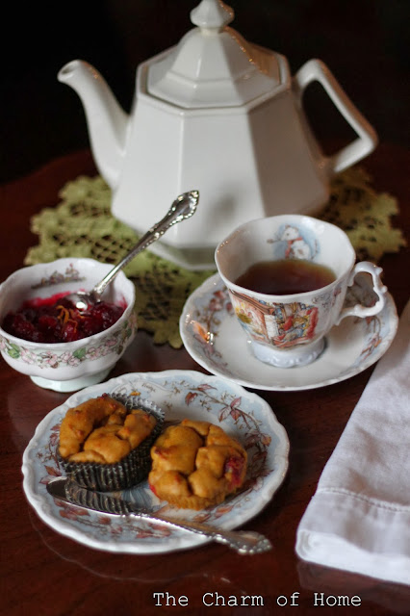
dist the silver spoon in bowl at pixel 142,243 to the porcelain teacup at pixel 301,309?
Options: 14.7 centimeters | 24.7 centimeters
14.7 centimeters
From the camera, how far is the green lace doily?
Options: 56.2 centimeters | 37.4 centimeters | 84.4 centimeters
84.4 centimeters
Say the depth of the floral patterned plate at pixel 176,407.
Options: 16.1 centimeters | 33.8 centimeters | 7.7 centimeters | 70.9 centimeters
70.9 centimeters
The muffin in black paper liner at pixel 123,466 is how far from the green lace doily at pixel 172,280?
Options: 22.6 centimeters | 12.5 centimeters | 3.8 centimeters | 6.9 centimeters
22.6 centimeters
